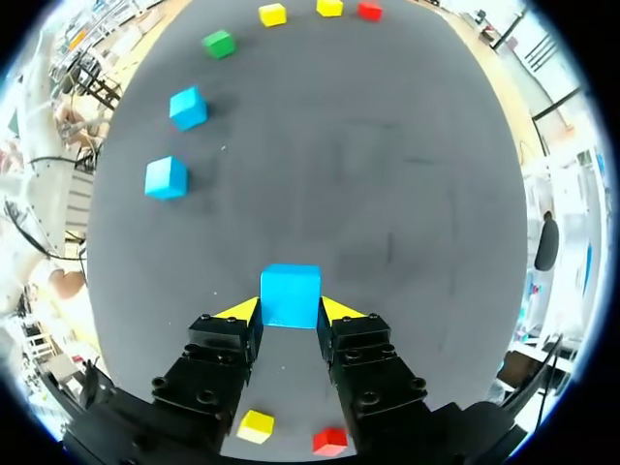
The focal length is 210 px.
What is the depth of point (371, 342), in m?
0.07
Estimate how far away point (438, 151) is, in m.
0.17
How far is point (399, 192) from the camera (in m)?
0.17
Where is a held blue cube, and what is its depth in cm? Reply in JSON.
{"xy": [292, 294], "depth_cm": 9.2}
